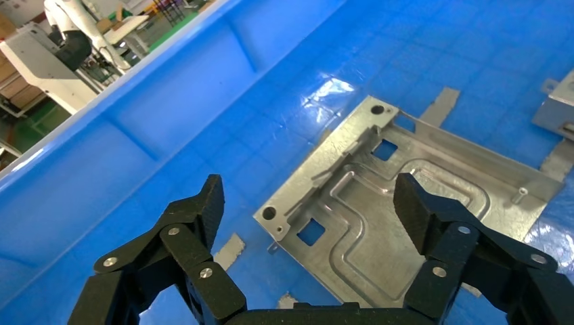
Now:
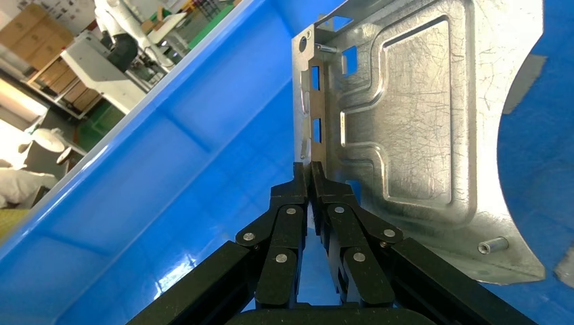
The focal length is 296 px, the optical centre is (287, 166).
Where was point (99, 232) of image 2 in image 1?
[27, 240]
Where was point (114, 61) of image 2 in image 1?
[63, 59]
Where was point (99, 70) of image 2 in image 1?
[45, 67]
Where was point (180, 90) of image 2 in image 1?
[127, 96]
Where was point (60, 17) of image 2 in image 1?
[2, 4]
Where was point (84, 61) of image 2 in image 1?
[27, 56]
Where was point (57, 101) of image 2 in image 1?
out of view
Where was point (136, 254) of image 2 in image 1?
[69, 264]
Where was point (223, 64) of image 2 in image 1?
[173, 74]
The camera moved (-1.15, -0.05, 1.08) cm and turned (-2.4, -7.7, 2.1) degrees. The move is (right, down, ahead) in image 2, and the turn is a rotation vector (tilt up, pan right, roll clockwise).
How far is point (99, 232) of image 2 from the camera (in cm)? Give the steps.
Match in image 1: (27, 240)
Lens distortion: small
Corrected for the turn = (27, 240) rotated by (2.4, 7.7, -2.1) degrees = (95, 228)
Parallax in x = 95 - 99 = -4 px, too small to triangulate
Depth by eye: about 23.9 cm
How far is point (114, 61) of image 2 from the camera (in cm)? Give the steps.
Match in image 1: (63, 59)
Lens distortion: small
Corrected for the turn = (63, 59) rotated by (2.4, 7.7, -2.1) degrees = (114, 62)
Parallax in y = 62 - 61 = 1 px, too small to triangulate
Depth by eye: about 223.9 cm
